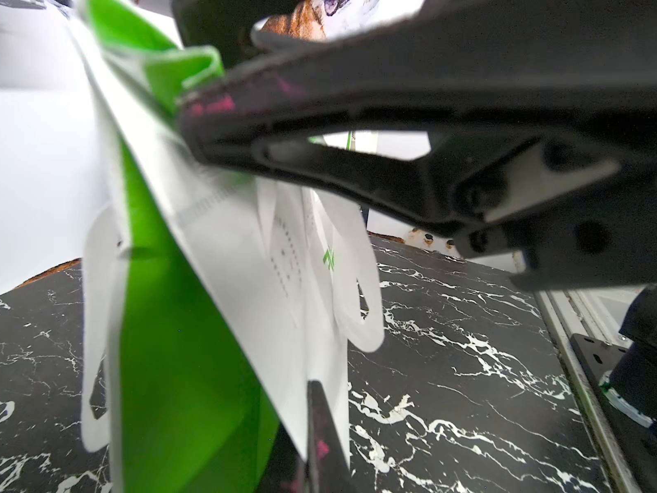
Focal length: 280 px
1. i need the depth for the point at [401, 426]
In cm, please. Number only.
27.7
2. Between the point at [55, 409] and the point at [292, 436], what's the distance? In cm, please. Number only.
30.5
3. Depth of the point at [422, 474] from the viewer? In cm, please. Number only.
24.4
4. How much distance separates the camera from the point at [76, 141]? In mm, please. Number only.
410
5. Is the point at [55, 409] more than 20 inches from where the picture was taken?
no
